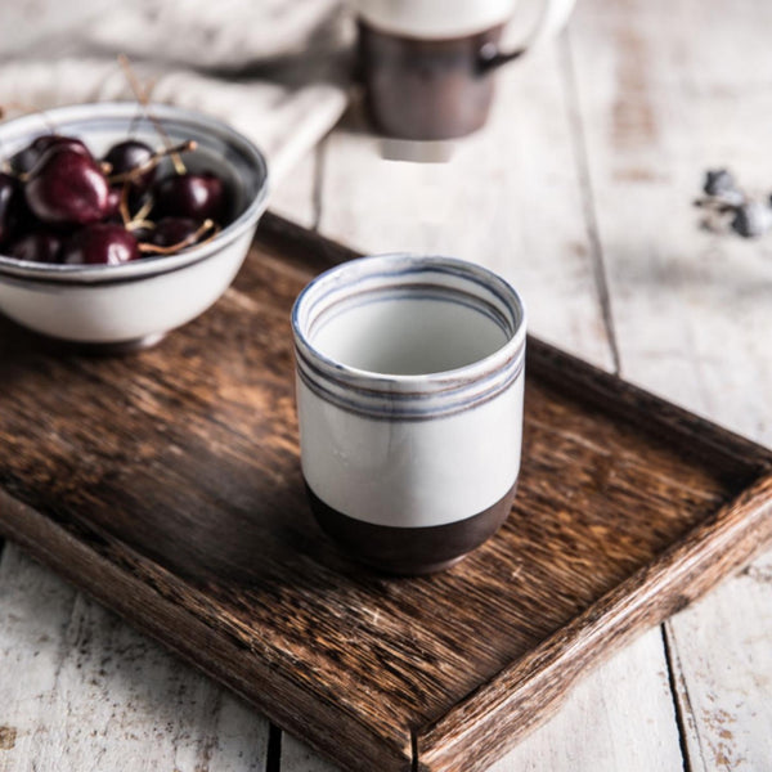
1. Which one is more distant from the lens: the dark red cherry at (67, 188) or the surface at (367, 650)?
dark red cherry at (67, 188)
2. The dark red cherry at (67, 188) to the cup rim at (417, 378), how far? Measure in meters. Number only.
0.184
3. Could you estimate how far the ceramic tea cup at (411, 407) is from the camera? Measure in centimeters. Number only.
55.1
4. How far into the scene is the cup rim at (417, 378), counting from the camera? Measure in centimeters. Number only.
54.6
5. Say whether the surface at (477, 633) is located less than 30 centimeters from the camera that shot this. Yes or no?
no
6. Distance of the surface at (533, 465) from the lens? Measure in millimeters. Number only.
649
